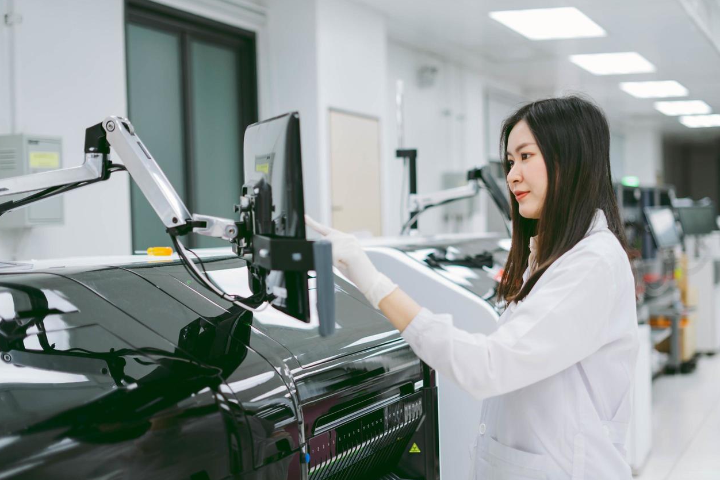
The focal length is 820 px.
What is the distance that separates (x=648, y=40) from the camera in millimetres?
6650

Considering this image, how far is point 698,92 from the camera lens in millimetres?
9554

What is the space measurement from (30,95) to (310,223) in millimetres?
2615

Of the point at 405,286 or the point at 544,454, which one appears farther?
the point at 405,286

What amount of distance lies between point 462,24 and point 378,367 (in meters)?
4.94

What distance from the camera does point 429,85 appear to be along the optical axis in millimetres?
7427

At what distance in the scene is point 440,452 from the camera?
2304mm

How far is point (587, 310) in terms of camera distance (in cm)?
135

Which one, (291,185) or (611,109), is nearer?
(291,185)

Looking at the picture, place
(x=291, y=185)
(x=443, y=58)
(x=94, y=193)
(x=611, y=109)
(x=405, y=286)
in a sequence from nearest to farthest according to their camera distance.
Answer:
1. (x=291, y=185)
2. (x=405, y=286)
3. (x=94, y=193)
4. (x=443, y=58)
5. (x=611, y=109)

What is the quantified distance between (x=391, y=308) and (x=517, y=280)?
42cm

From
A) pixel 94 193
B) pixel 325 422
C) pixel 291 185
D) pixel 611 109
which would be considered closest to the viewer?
pixel 291 185

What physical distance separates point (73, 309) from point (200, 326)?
0.22 m

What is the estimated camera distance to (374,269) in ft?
4.46

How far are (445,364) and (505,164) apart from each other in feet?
1.68

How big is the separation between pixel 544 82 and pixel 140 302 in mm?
8220

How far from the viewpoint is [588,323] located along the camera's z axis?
4.43ft

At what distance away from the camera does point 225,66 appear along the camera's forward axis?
524 centimetres

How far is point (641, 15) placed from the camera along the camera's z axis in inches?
227

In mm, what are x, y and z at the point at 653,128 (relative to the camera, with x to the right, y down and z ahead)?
(4769, -1816, 13294)

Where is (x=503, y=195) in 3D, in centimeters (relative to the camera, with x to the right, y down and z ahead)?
(60, -19, 345)

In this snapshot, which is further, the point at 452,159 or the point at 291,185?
the point at 452,159

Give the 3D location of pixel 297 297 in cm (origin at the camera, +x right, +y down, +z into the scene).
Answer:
(-10, 9, 126)
